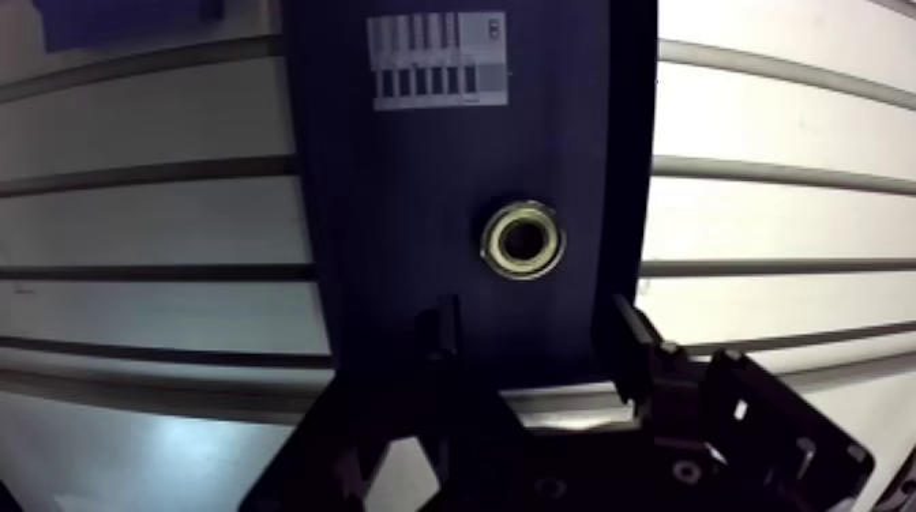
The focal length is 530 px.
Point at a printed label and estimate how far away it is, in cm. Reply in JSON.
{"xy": [438, 63], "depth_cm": 18.2}
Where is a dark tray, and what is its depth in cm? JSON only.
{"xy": [394, 191], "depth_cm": 20.5}
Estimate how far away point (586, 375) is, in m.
0.227
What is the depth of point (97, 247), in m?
0.221
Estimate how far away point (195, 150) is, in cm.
20.2
